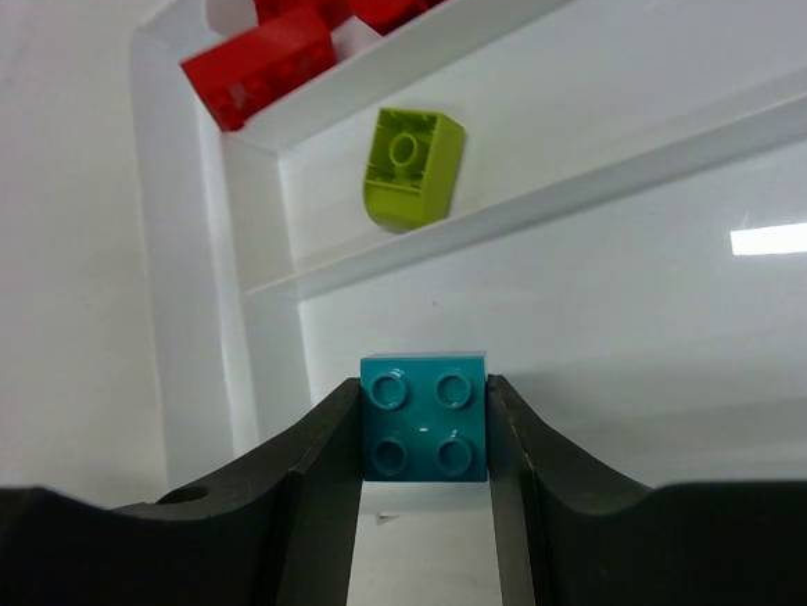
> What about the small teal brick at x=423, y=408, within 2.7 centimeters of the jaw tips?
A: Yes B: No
A
